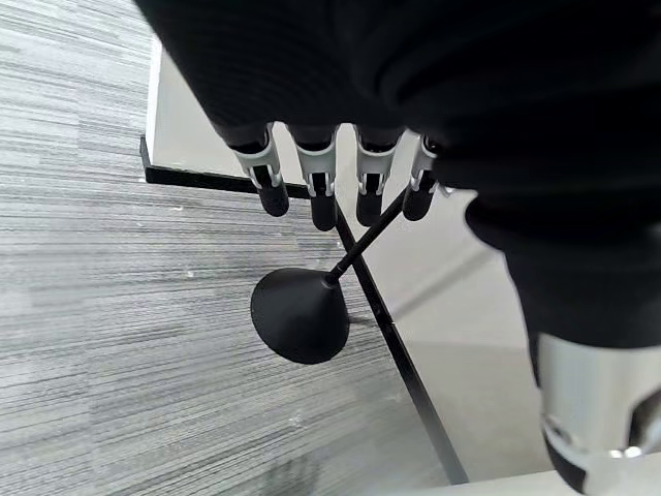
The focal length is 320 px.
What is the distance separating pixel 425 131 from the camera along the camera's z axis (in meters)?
0.069

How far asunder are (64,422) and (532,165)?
0.604 m

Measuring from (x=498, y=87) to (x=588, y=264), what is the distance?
1.43 inches

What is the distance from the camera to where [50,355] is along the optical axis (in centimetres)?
46.8

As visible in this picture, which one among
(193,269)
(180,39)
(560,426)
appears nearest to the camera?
(180,39)

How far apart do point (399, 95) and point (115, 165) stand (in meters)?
0.797

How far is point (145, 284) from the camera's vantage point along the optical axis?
0.591 meters

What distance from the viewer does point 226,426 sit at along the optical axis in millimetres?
535

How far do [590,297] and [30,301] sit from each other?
67.0cm

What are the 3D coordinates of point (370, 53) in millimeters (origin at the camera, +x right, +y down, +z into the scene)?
(6, -37, 57)

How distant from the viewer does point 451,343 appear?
69.1 centimetres

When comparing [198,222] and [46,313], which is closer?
[46,313]

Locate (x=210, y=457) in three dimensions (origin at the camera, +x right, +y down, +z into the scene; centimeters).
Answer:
(-19.8, 29.6, 50.4)

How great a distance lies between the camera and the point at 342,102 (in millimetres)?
74

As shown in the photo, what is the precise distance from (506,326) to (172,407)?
23.20 inches

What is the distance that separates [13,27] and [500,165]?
44.51 inches

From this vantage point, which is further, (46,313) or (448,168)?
(46,313)

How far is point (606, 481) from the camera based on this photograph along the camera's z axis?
0.267 feet

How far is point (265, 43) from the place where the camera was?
0.061m

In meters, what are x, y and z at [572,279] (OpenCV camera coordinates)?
(0.047, 0.003, 0.064)

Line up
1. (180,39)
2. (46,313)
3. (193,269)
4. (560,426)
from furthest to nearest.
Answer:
(193,269) > (46,313) > (560,426) > (180,39)

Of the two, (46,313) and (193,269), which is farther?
(193,269)

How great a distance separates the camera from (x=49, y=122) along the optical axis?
64.9cm
